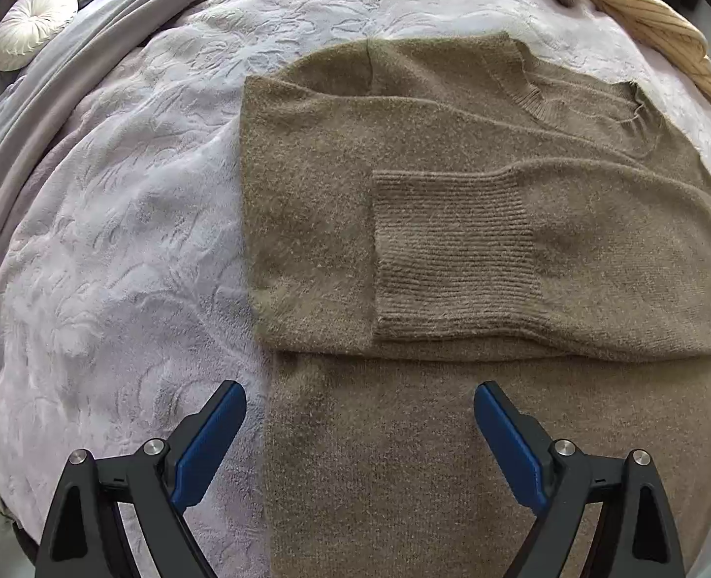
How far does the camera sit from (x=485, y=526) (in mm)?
107

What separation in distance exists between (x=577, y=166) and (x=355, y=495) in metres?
0.217

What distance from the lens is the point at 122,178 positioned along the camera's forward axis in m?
0.169

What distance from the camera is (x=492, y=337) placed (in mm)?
129

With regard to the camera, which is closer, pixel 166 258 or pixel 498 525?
pixel 498 525

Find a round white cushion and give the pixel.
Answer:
(32, 27)

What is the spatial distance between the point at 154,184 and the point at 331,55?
0.475ft

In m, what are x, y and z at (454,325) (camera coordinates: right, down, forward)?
(0.043, 0.016, 0.128)

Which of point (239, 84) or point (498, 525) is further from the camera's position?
point (239, 84)

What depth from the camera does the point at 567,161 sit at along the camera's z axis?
137mm

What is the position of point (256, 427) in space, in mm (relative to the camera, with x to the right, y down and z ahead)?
(-47, 66, 129)

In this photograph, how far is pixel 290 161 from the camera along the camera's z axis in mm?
153

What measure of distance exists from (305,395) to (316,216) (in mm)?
84

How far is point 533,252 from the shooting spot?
13.1cm

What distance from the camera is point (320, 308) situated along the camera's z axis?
137mm

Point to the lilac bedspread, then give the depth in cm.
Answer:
(125, 239), 15.6 cm

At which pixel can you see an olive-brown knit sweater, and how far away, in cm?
[455,239], 13.7 cm

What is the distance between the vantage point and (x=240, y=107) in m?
0.169

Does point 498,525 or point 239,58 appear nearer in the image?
point 498,525

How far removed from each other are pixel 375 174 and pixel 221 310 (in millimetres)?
101
